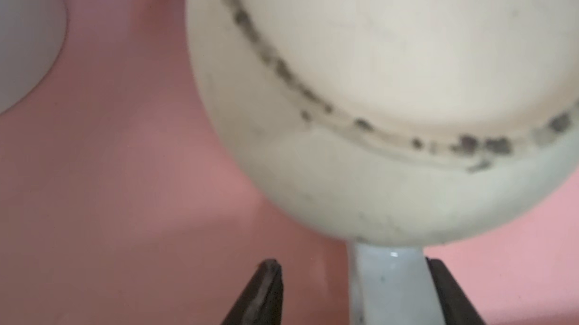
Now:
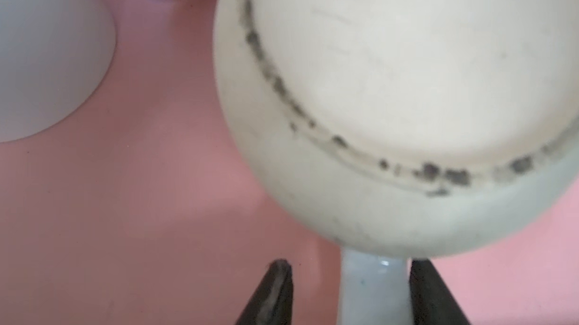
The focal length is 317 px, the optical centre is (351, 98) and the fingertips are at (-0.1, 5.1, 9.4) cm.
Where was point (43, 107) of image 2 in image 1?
out of view
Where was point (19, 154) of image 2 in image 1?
out of view
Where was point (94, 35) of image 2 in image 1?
[40, 20]
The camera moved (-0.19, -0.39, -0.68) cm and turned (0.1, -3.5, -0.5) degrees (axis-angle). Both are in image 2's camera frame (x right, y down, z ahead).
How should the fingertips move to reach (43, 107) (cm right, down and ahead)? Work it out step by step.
Match in image 1: out of view, so can't triangulate
Estimated depth ≈ 12.4 cm
Right of the camera = (x - centre x) * depth / focal length = (43 - 351) * 12.4 / 317 = -12.0 cm
Down from the camera = (y - centre y) * depth / focal length = (107 - 98) * 12.4 / 317 = 0.4 cm
Offset = (right, down, depth) - fingertips = (-12.0, 0.4, 12.4) - (-0.1, 5.1, 9.4) = (-11.9, -4.7, 3.0) cm
Between the fingers? no
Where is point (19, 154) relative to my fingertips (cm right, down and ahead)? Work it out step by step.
Match in image 1: out of view, so can't triangulate
Estimated depth ≈ 13.1 cm
Right of the camera = (x - centre x) * depth / focal length = (19 - 351) * 13.1 / 317 = -13.7 cm
Down from the camera = (y - centre y) * depth / focal length = (154 - 98) * 13.1 / 317 = 2.3 cm
Offset = (right, down, depth) - fingertips = (-13.7, 2.3, 13.1) - (-0.1, 5.1, 9.4) = (-13.6, -2.8, 3.7) cm
Between the fingers? no
